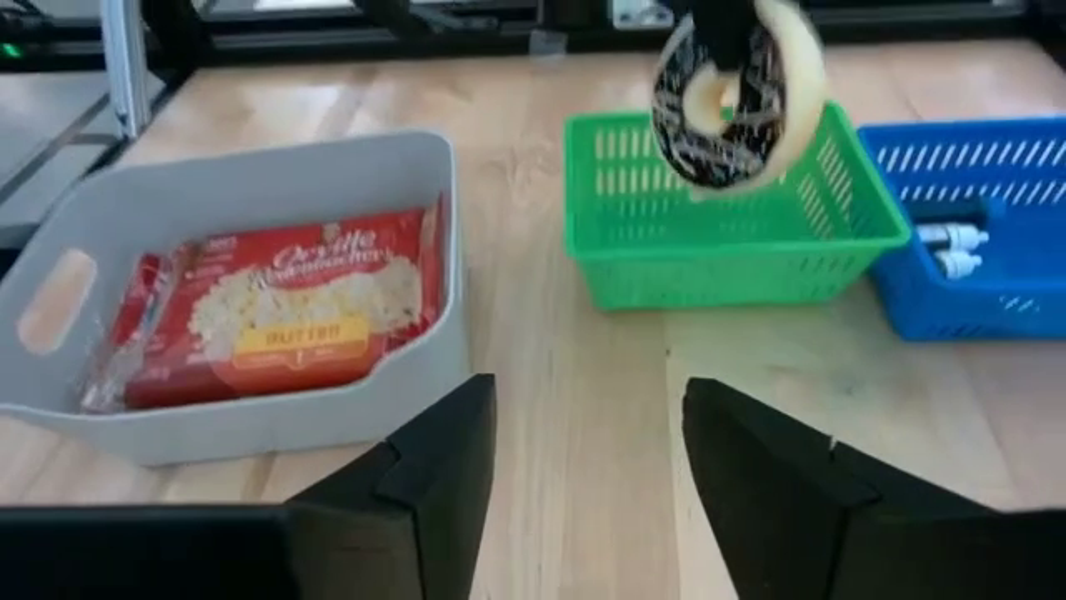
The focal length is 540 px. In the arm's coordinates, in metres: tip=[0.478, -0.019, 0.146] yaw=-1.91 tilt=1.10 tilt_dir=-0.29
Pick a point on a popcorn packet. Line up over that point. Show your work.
Popcorn packet: at (307, 309)
Where the gripper would land: (594, 587)
Gap right in the image ≈ -0.125 m
Gap up in the image ≈ 0.105 m
Image right, in the arm's axes = (cos(yaw), sin(yaw)) = (cos(-1.91), sin(-1.91)) = (-0.333, -0.943)
Image up, in the arm's axes = (-sin(yaw), cos(yaw)) = (0.943, -0.333)
Move = gap right × image right + gap up × image up = -0.125 × (-0.333, -0.943) + 0.105 × (0.943, -0.333) = (0.141, 0.083) m
Goal = tip + move = (0.478, -0.019) + (0.141, 0.083) = (0.619, 0.064) m
Length of the move = √(0.141² + 0.083²) = 0.164 m
Lined up before moving (within 0.02 m)? 0.164 ≥ 0.02, so no
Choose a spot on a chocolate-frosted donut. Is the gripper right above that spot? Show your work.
Chocolate-frosted donut: at (743, 75)
Where the gripper would land: (594, 587)
Gap right in the image ≈ 0.073 m
Gap up in the image ≈ 0.158 m
Image right, in the arm's axes = (cos(yaw), sin(yaw)) = (cos(-1.91), sin(-1.91)) = (-0.333, -0.943)
Image up, in the arm's axes = (-sin(yaw), cos(yaw)) = (0.943, -0.333)
Move = gap right × image right + gap up × image up = 0.073 × (-0.333, -0.943) + 0.158 × (0.943, -0.333) = (0.125, -0.121) m
Goal = tip + move = (0.478, -0.019) + (0.125, -0.121) = (0.603, -0.140) m
Length of the move = √(0.125² + (-0.121)²) = 0.174 m
Lined up (within 0.02 m)? 0.174 ≥ 0.02, so no
